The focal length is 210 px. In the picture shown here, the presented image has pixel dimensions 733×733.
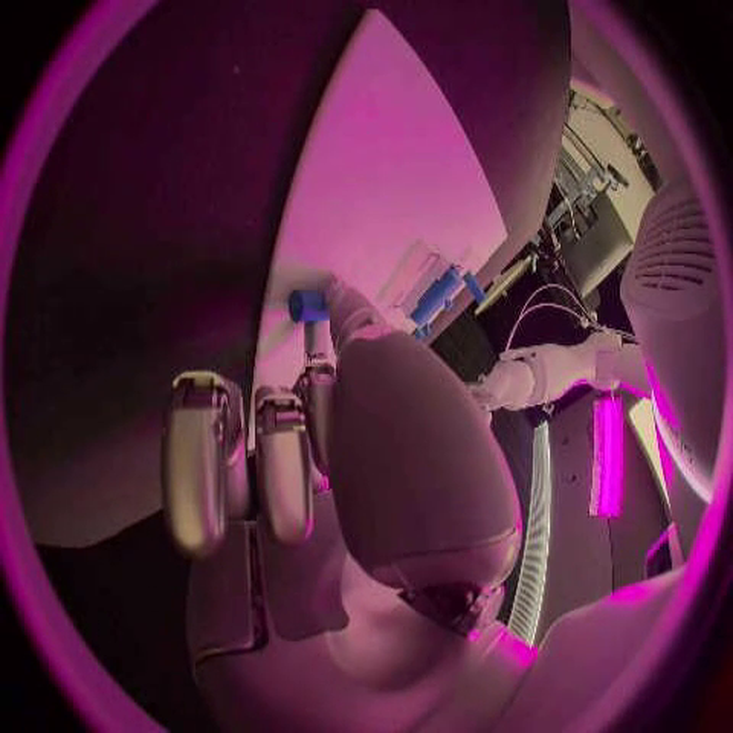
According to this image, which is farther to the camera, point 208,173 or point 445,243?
point 445,243

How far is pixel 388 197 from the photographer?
9.3 centimetres

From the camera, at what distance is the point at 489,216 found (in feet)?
0.591

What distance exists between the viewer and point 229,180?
0.048m

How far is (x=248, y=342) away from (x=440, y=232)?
0.162 metres

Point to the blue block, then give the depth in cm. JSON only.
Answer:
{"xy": [432, 295], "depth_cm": 18.8}

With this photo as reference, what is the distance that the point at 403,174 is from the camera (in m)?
0.086

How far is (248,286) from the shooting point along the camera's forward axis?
8.7 cm

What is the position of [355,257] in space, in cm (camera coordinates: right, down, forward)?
(-0.3, -5.2, 11.6)

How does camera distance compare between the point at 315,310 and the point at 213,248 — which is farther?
the point at 315,310

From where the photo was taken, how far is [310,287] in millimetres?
113

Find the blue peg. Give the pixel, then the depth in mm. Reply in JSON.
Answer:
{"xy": [310, 304], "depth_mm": 111}

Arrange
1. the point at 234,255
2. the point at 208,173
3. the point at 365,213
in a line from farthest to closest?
the point at 365,213 > the point at 234,255 > the point at 208,173

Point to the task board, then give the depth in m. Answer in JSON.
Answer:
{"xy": [396, 185], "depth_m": 0.089}

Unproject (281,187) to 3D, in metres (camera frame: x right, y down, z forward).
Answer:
(-0.029, -0.053, 0.062)

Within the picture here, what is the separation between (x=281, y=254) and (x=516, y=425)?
3.219m

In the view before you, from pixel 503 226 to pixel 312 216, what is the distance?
0.302 meters

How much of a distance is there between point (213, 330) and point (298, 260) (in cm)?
5.3

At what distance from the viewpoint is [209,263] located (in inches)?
2.55

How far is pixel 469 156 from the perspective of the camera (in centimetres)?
9.5
